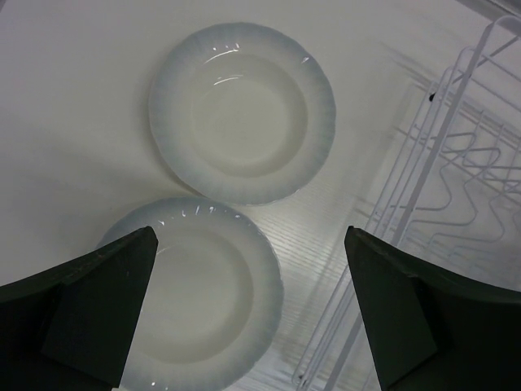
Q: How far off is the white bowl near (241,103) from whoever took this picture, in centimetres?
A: 33.5 cm.
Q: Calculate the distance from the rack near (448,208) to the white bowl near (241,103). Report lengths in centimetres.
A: 27.2 cm.
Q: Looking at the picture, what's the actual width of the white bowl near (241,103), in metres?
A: 0.183 m.
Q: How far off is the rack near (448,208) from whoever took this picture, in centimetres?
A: 37.8 cm.
